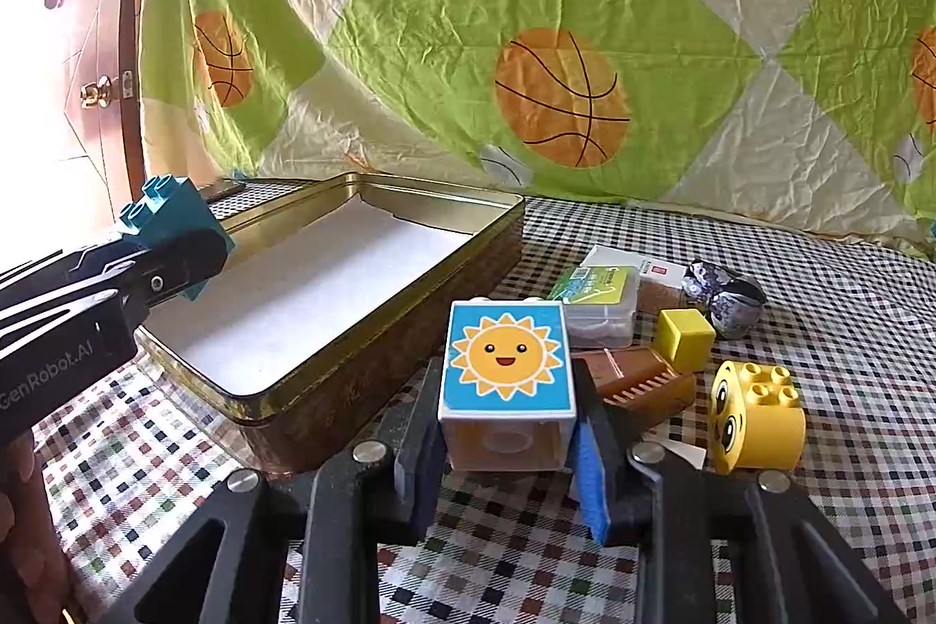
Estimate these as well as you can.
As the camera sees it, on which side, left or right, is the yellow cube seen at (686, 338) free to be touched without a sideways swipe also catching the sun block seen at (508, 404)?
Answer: Right
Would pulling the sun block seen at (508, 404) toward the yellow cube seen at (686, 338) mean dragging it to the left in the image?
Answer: No
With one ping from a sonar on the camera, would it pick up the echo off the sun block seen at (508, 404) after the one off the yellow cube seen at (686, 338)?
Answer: No
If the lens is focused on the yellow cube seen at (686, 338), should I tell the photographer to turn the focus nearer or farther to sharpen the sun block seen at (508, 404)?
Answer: Nearer
